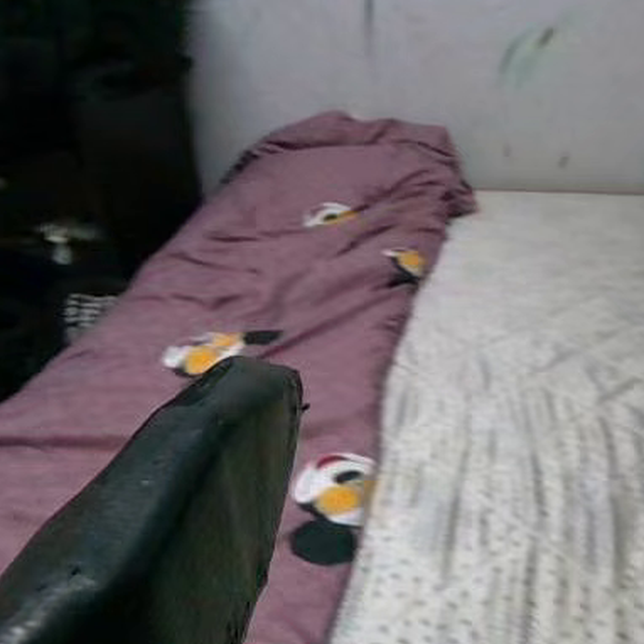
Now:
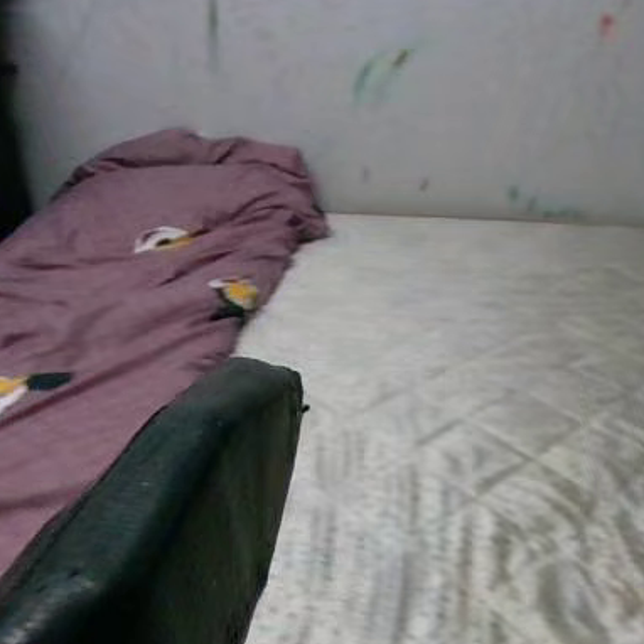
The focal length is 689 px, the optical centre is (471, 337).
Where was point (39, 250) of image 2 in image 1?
[226, 224]
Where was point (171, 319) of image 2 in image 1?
[354, 285]
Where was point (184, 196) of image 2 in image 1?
[345, 174]
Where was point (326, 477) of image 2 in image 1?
[520, 428]
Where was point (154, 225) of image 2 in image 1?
[320, 201]
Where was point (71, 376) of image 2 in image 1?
[280, 333]
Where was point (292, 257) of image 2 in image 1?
[447, 230]
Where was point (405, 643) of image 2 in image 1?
[627, 572]
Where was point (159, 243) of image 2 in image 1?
[326, 218]
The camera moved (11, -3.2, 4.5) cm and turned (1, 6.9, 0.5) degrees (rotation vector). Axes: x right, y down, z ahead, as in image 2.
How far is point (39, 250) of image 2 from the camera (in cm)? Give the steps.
Same point in image 1: (226, 224)
Lens distortion: small
Corrected for the turn = (226, 224) rotated by (-1, -6.9, -0.5) degrees = (128, 233)
Shift in x = 128 - 39 = 89 px
Pixels from centre = 128 - 471 = -343 px
Depth = (focal length * move right - pixels from centre * move ahead) / shift = (689 * 11 - (-343) * 4.5) / 89 = (7579 - (-1543.5)) / 89 = 9122.5 / 89 = 102.5 cm
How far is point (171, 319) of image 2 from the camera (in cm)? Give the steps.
Same point in image 1: (354, 285)
Lens distortion: small
Corrected for the turn = (354, 285) rotated by (-1, -6.9, -0.5) degrees = (266, 297)
Shift in x = 266 - 171 = 95 px
Pixels from centre = 266 - 471 = -205 px
Depth = (focal length * move right - pixels from centre * move ahead) / shift = (689 * 11 - (-205) * 4.5) / 95 = (7579 - (-922.5)) / 95 = 8501.5 / 95 = 89.5 cm
